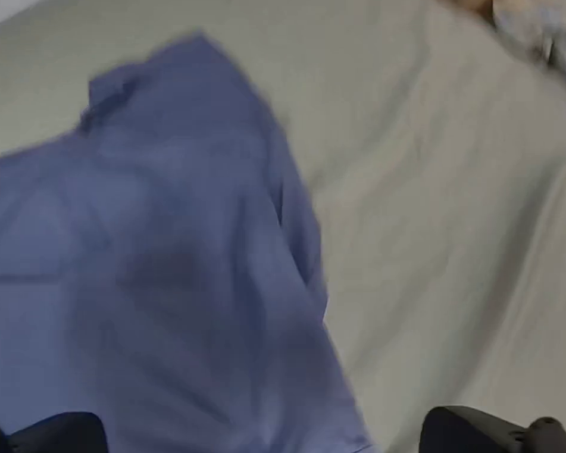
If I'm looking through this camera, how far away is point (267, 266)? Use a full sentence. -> Looking through the camera, point (267, 266) is about 0.230 m away.
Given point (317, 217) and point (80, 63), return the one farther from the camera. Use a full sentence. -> Between point (317, 217) and point (80, 63), the greater distance from the camera belongs to point (80, 63).
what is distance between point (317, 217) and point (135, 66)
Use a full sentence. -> The distance of point (317, 217) from point (135, 66) is about 0.300 m.
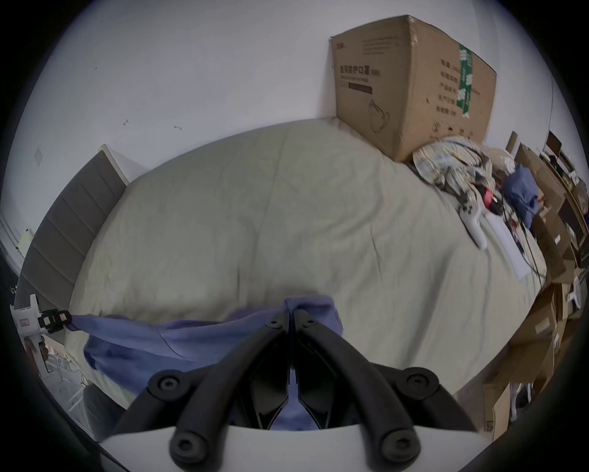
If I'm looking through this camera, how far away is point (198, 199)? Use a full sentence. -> Looking through the camera, point (198, 199) is about 0.474 m away.
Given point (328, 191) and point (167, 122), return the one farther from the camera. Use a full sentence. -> Between point (328, 191) and point (167, 122), the greater distance from the camera belongs to point (167, 122).
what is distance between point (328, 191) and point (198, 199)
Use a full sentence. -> The distance of point (328, 191) from point (198, 199) is about 0.382 m.
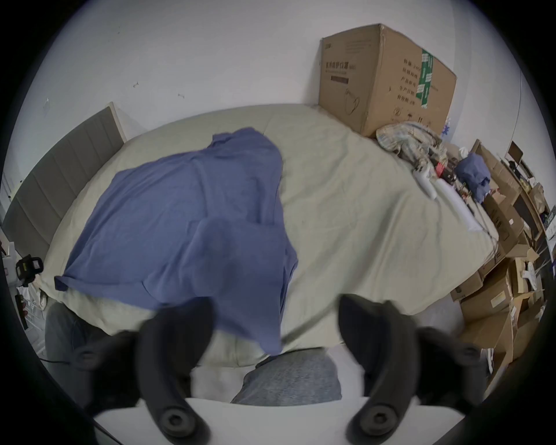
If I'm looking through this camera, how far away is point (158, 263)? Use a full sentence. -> Looking through the camera, point (158, 263) is about 0.227 m away.
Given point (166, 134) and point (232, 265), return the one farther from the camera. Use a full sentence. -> Between point (166, 134) and point (232, 265), the greater distance from the camera belongs to point (166, 134).
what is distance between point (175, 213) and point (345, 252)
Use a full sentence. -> The distance of point (175, 213) from point (345, 252) is about 0.320 m.
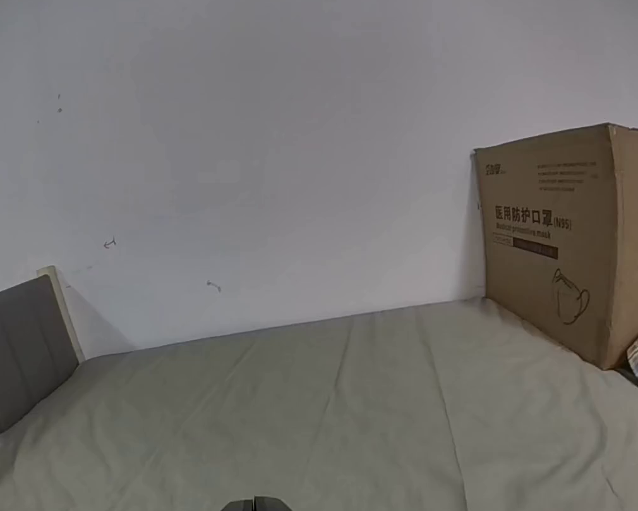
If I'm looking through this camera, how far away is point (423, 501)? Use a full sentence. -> Looking through the camera, point (423, 501) is about 0.362 m away.
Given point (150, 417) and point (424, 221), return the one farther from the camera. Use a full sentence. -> Between point (150, 417) and point (424, 221), the greater distance from the camera belongs to point (424, 221).
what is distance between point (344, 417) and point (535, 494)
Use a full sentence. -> The distance of point (344, 417) from point (535, 494) is about 0.342 m.
